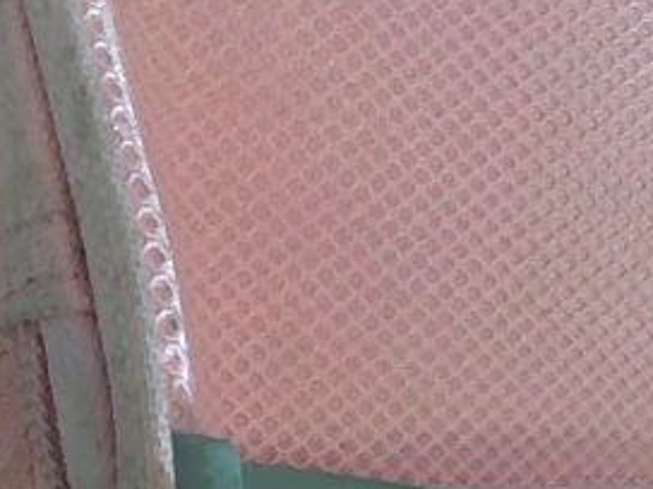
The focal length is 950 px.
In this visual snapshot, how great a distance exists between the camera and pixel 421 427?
4.05 inches

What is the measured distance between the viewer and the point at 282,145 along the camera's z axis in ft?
0.326

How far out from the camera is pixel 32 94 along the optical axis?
0.259ft

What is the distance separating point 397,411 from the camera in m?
0.102

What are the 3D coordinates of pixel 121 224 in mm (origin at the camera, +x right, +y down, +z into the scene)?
(-17, -2, 76)

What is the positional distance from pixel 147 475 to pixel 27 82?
3.5 centimetres

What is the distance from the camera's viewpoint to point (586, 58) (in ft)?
0.384

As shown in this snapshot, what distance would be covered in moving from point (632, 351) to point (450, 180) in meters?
0.031

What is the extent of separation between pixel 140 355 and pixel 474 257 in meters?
0.046

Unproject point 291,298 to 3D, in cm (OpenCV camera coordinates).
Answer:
(-0.4, 0.6, 9.8)

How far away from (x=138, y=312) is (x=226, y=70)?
0.107 ft

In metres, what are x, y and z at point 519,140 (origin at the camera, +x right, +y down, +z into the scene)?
(0.021, -0.011, 0.112)

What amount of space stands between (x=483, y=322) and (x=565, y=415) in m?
0.015

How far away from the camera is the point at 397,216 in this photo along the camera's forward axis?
10.4 cm

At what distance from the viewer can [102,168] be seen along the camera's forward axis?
7.7 cm

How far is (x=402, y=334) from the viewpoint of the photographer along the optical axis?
103 millimetres

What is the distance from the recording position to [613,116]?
118 mm
